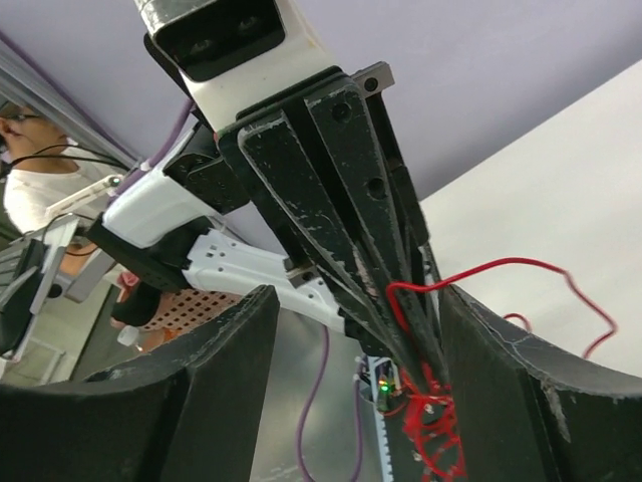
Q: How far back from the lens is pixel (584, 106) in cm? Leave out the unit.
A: 60.1
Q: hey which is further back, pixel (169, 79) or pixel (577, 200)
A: pixel (169, 79)
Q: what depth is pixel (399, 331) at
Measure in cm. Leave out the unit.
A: 16.6
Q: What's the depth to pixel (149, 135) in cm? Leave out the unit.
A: 70.1
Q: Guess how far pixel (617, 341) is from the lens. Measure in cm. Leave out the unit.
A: 39.9
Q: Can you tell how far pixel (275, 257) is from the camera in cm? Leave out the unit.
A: 50.5
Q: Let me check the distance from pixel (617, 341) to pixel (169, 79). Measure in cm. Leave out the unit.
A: 65.5
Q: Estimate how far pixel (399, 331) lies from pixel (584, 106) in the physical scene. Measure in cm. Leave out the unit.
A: 60.8
